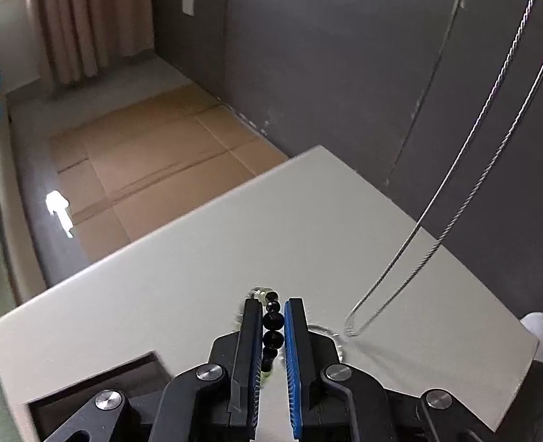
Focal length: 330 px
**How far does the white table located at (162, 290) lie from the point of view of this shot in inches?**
10.5 in

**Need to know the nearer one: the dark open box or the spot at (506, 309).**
the dark open box

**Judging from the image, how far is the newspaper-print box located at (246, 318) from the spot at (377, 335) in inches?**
not visible

